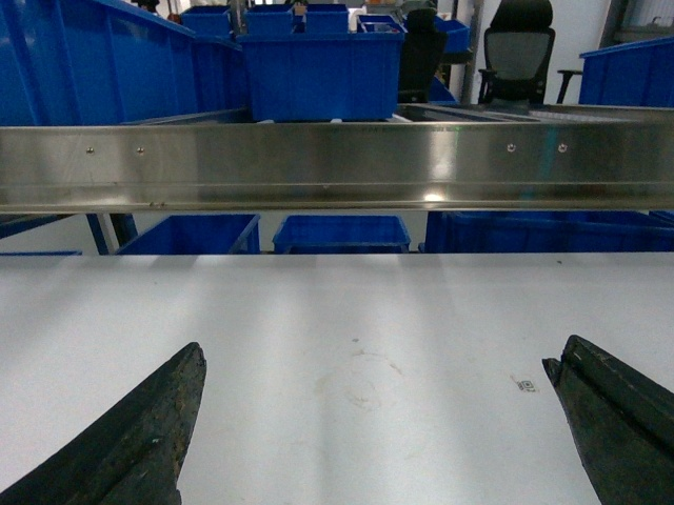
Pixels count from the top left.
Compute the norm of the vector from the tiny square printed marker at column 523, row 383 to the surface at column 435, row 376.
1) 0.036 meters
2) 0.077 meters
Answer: 2
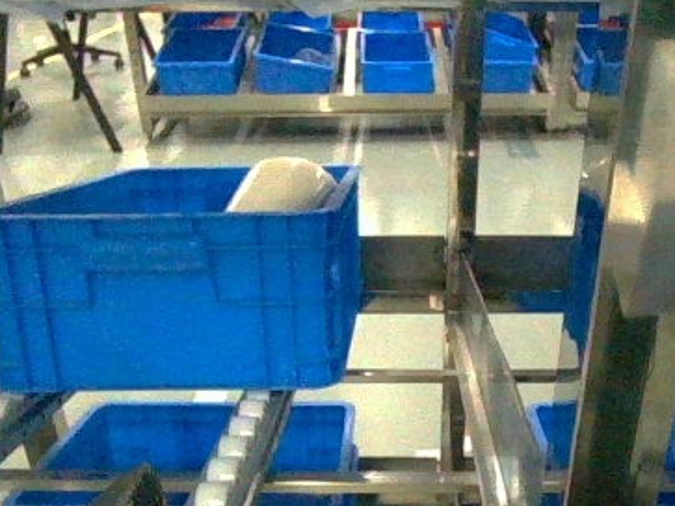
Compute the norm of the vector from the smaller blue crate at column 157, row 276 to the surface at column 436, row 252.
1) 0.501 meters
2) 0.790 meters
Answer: 1
